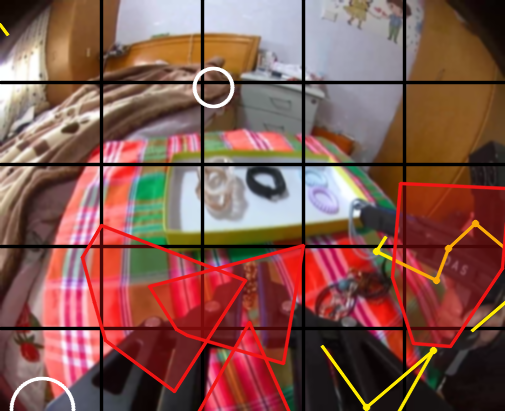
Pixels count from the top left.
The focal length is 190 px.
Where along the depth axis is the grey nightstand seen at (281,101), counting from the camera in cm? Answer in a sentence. The camera is 79.2 centimetres from the grey nightstand seen at (281,101).
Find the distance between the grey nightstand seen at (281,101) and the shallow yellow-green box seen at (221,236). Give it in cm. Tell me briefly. Looks like 84.6 centimetres.
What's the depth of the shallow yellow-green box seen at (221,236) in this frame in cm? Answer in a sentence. The camera is 18.7 centimetres from the shallow yellow-green box seen at (221,236).
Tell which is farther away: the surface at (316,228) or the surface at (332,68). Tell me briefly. The surface at (332,68), I'd say.
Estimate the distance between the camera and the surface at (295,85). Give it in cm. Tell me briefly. Roughly 72.8 centimetres from the viewpoint.
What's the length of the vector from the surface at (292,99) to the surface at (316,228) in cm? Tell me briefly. About 79.9 centimetres.
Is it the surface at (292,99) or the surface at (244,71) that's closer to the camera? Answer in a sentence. The surface at (292,99) sits closer.
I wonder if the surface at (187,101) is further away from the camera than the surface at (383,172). No
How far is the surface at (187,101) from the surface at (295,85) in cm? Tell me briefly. About 50.7 centimetres apart.
